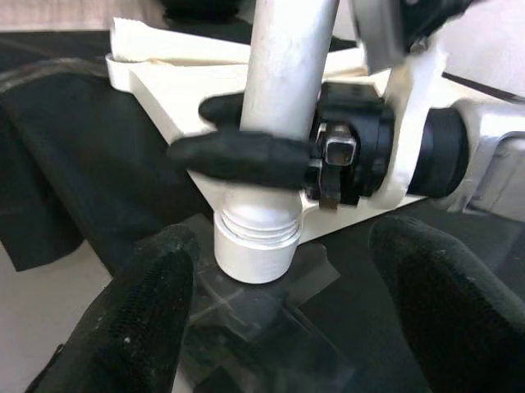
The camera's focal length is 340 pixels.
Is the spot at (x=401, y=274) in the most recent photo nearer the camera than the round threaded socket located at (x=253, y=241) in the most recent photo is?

Yes

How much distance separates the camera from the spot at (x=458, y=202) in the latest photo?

Approximately 154 mm

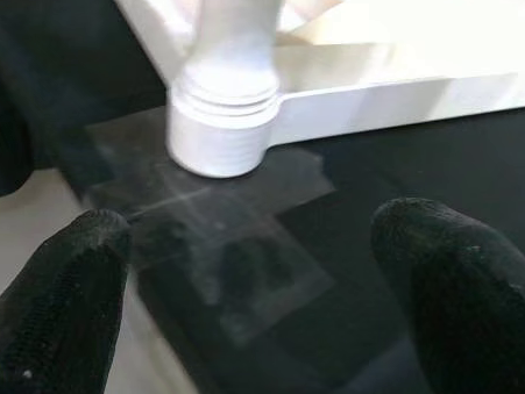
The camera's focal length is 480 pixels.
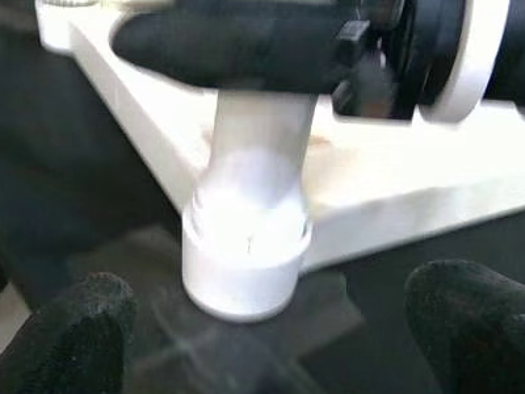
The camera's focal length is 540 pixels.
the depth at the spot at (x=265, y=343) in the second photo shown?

Approximately 186 mm

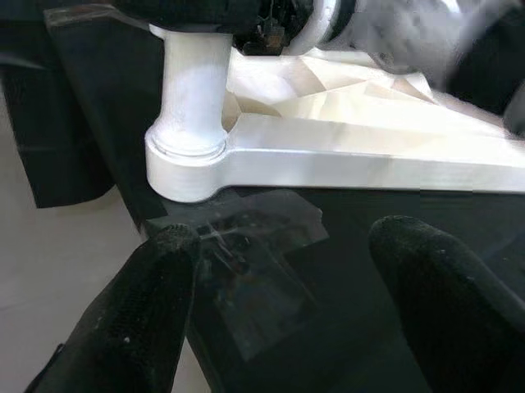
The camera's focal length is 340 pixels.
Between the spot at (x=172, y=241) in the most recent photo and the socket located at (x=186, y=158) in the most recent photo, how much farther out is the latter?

Approximately 114 mm

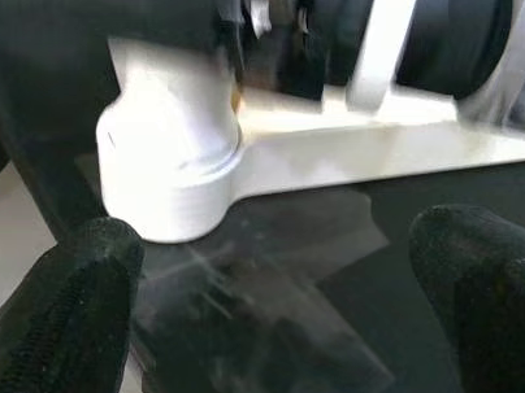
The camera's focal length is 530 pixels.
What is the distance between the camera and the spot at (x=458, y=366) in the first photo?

Approximately 65 mm

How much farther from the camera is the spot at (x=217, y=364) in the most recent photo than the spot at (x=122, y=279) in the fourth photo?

116 mm

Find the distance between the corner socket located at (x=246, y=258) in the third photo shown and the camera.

Approximately 203 mm

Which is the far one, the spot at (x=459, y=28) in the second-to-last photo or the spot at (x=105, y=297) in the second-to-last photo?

The spot at (x=459, y=28) in the second-to-last photo

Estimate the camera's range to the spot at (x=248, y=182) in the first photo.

Approximately 144 mm

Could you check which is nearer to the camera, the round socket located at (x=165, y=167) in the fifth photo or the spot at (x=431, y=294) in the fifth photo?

The spot at (x=431, y=294) in the fifth photo

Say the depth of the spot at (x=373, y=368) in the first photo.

Approximately 177 mm

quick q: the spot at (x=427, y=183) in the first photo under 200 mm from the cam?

Yes

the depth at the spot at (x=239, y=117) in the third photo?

Approximately 178 mm

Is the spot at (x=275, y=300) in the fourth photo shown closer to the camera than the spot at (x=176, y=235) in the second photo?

Yes

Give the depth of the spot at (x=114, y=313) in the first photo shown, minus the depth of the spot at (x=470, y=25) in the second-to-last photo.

-103 mm

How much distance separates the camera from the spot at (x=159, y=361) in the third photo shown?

Approximately 200 mm

